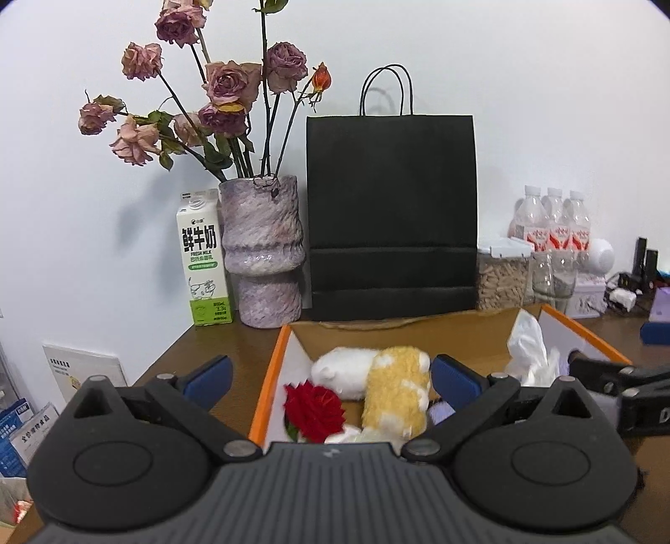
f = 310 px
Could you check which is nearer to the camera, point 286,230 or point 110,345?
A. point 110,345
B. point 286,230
B. point 286,230
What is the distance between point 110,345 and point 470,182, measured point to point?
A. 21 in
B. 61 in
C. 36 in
C. 36 in
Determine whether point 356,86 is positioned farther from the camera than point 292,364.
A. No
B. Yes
B. Yes
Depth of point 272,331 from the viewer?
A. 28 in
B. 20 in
B. 20 in
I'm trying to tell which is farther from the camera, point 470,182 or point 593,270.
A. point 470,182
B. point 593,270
B. point 593,270
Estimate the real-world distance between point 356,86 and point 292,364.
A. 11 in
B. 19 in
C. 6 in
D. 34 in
B. 19 in
